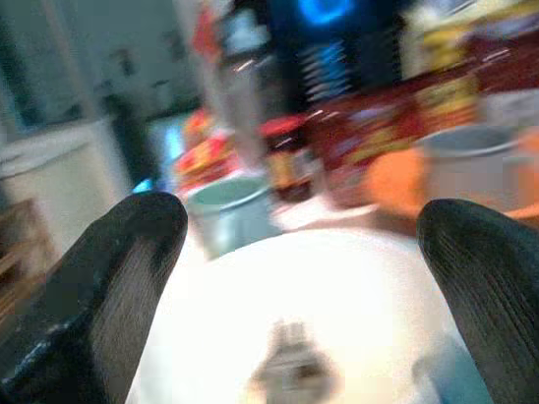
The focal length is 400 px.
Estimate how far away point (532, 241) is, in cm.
7.0
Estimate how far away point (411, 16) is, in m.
0.577
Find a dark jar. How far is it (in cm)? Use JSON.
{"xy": [282, 134], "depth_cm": 50.1}
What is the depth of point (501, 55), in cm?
41.5
